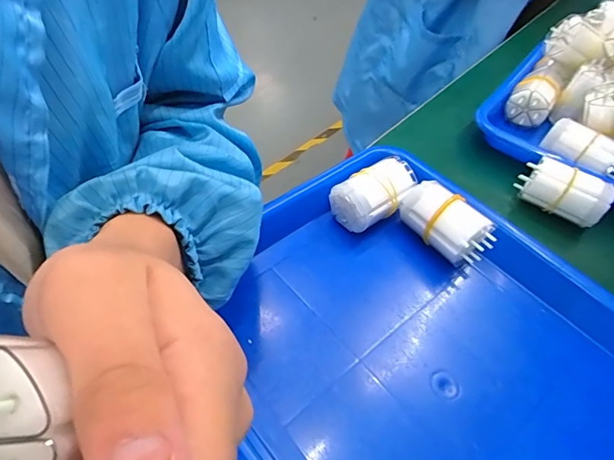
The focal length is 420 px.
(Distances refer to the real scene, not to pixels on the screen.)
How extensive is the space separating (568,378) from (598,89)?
0.869 feet

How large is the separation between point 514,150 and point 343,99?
0.636m

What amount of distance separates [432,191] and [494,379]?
13.3 cm

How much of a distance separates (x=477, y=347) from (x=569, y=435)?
67 mm

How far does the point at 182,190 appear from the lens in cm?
19.1

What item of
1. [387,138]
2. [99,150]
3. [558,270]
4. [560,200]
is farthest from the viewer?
[387,138]

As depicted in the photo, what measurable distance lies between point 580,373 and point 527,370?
0.037 meters

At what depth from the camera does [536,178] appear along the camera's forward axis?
360mm

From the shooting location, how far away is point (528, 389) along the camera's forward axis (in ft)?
0.886

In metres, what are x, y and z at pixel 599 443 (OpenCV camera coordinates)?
(0.171, 0.126, 0.261)

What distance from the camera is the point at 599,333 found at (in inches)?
11.61

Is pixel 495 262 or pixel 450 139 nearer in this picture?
pixel 495 262

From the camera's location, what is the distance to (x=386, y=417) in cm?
25.1

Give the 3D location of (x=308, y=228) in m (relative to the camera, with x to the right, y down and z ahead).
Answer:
(0.001, -0.001, 0.338)

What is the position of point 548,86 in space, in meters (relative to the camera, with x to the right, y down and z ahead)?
(0.229, -0.137, 0.420)

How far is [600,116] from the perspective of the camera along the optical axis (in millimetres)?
386

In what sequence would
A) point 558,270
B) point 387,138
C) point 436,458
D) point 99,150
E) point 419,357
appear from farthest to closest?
point 387,138, point 558,270, point 419,357, point 436,458, point 99,150

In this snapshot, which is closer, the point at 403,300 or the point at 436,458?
the point at 436,458

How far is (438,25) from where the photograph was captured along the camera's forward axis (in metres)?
0.727

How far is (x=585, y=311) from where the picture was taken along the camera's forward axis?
298 mm

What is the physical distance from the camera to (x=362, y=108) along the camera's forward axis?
0.927 metres

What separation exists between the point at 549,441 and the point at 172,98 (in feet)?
1.060

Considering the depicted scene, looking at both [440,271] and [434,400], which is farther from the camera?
[440,271]
